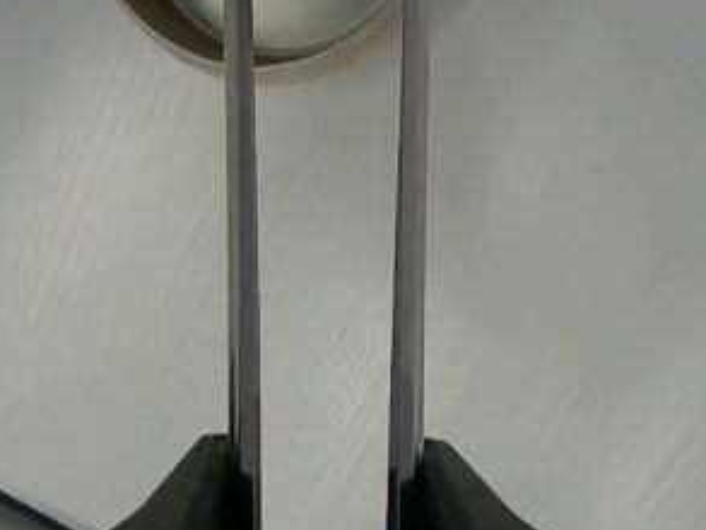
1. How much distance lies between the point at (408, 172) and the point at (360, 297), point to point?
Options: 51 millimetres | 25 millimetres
51 millimetres
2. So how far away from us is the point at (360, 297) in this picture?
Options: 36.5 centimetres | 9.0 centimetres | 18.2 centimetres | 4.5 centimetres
36.5 centimetres
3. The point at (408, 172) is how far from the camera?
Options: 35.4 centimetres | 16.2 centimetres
35.4 centimetres
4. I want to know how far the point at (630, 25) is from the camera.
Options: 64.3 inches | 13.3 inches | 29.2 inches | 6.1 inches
13.3 inches
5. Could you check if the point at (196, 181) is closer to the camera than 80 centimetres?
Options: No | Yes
Yes
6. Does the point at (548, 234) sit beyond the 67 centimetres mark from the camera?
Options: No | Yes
No
